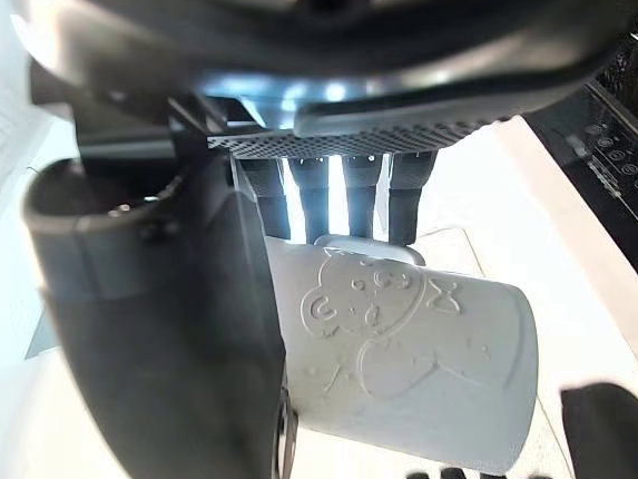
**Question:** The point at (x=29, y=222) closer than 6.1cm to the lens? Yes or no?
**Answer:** yes

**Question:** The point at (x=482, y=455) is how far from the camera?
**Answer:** 8.4cm

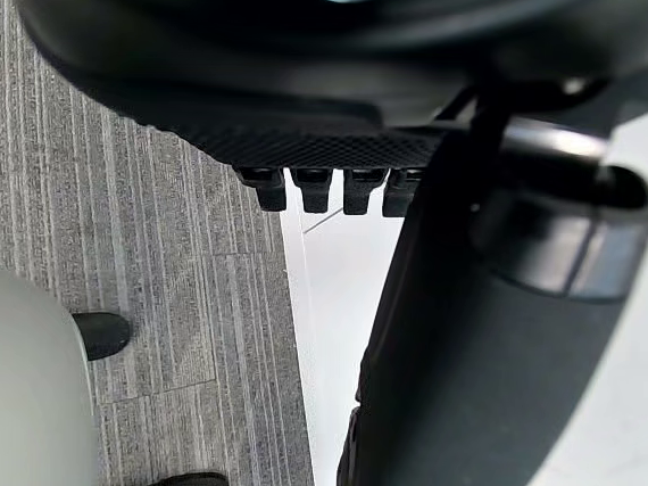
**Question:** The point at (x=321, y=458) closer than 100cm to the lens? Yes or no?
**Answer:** yes

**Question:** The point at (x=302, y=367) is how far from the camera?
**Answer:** 60.5cm

